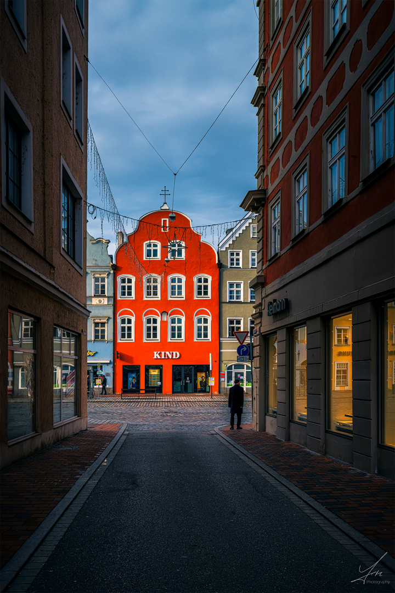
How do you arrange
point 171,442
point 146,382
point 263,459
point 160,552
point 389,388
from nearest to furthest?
point 160,552 < point 389,388 < point 263,459 < point 171,442 < point 146,382

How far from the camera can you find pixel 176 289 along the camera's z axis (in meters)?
42.6

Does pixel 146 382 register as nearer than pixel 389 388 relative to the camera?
No

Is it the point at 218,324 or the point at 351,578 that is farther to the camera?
the point at 218,324

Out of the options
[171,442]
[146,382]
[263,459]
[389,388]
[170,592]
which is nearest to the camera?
[170,592]

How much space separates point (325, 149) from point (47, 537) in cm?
909

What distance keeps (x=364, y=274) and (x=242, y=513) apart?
4.52 meters

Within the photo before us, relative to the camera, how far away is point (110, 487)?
7711 mm

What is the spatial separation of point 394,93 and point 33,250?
7228mm

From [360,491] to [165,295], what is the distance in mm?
35680

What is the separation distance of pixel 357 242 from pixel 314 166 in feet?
11.5

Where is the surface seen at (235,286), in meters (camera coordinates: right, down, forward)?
(3.13, -0.85, 43.00)

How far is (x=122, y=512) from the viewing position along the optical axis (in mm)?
6227

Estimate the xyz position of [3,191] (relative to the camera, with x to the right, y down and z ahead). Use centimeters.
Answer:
(-330, -179, 877)

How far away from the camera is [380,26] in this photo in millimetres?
8250

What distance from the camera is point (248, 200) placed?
1739 centimetres

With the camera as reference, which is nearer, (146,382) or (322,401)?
(322,401)

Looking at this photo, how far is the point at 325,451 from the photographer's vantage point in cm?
1064

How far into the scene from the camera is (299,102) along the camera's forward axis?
510 inches

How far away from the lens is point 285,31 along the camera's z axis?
48.3 ft

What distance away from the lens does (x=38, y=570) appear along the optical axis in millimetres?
4395

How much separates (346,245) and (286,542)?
5.80 metres

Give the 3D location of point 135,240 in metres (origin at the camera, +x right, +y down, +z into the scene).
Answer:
(-5.19, -4.65, 43.03)
